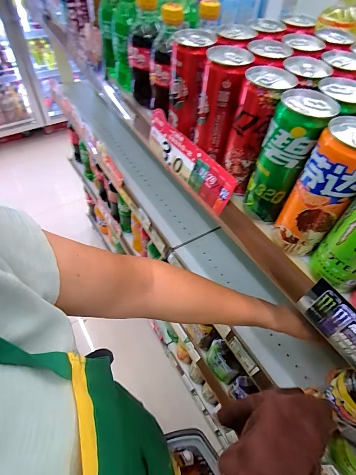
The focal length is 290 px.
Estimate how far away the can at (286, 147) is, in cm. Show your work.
Edge pixels: (318, 91), (246, 211)
True span ≈ 16.0 cm
Span in the image = √((318 - 246)² + (211 - 91)²) = 140 px
Depth = focal length × true span / span in the image = 290 × 16.0 / 140 = 33.1 cm
